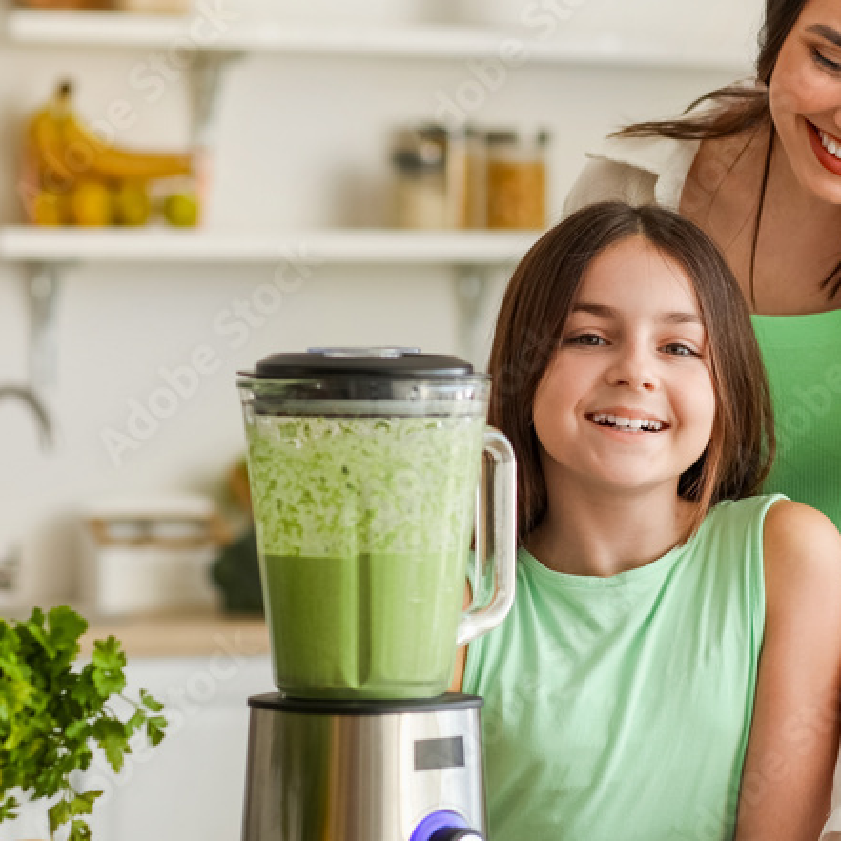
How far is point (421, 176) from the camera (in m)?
6.343
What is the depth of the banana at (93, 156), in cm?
596.9
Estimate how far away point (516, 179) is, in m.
6.459
